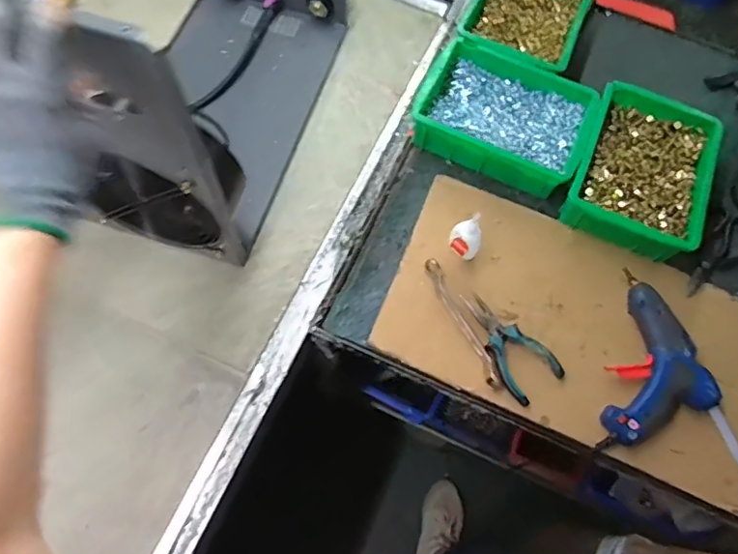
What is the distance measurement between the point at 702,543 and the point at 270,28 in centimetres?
114.9

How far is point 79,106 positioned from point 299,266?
0.329 metres

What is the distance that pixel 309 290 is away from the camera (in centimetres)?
74.4

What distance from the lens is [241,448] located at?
2.212ft

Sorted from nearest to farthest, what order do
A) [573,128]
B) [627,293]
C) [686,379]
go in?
[686,379] → [627,293] → [573,128]

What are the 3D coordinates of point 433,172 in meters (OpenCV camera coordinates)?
(0.096, -0.156, 0.807)

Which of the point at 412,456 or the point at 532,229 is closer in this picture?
the point at 532,229

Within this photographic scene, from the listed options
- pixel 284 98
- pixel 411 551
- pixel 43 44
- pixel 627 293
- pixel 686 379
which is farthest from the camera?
pixel 411 551

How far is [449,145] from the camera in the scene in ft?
2.600

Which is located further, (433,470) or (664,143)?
(433,470)

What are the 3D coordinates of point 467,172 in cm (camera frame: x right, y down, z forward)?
(14.8, -15.8, 81.7)

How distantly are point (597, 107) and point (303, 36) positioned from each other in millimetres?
488

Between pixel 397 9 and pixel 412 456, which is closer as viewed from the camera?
pixel 397 9

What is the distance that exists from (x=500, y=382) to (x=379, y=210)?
296 millimetres

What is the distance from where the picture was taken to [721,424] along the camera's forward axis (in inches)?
26.11

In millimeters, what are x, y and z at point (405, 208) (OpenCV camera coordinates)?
(53, -100, 786)

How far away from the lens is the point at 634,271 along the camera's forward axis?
742 millimetres

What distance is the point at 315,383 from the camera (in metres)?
1.316

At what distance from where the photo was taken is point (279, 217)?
79.2cm

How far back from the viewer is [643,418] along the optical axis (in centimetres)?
64.6

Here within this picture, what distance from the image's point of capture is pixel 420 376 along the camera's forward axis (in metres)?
0.698

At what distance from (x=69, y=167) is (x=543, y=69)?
682mm

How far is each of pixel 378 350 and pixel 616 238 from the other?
1.199 feet
